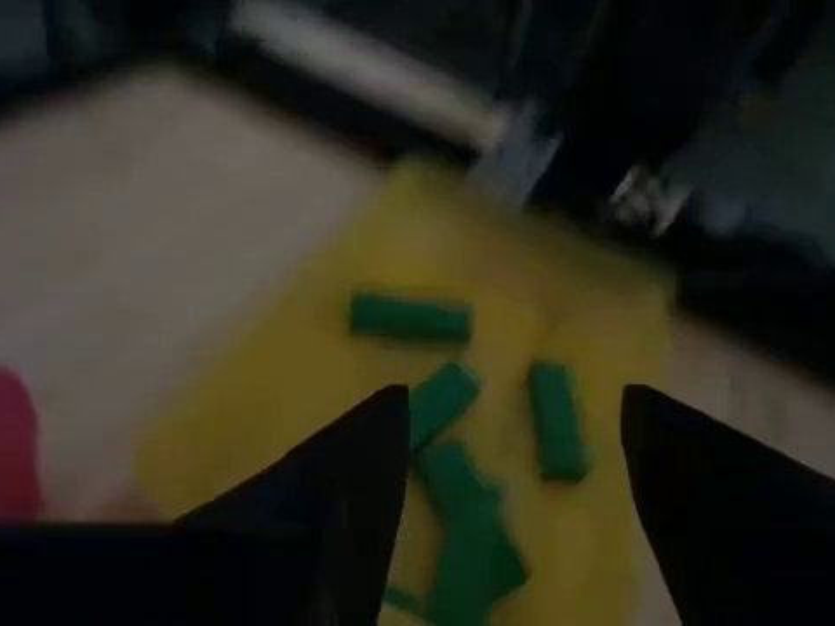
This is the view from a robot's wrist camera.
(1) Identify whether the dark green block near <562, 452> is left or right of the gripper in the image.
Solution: The dark green block near <562, 452>? right.
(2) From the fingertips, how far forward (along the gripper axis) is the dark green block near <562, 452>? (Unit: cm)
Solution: Around 16.1 cm forward.
